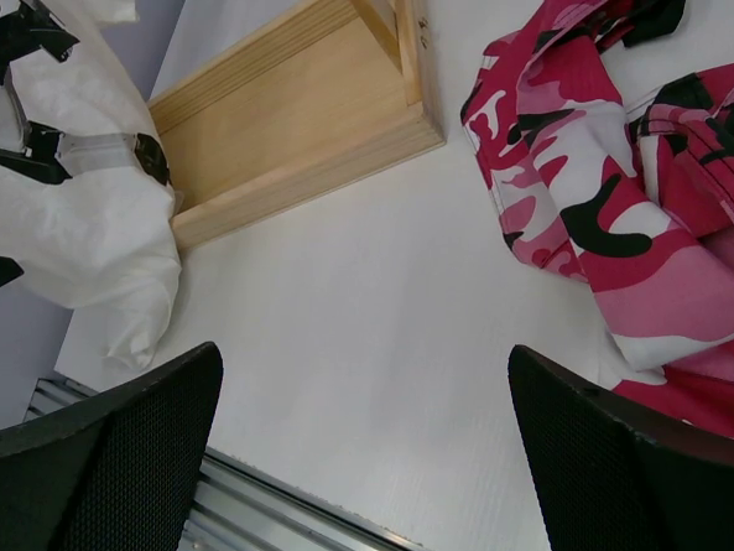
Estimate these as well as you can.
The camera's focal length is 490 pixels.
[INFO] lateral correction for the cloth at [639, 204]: right
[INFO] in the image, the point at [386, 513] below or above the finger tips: below
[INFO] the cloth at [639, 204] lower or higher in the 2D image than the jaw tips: higher
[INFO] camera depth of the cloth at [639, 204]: 26 cm
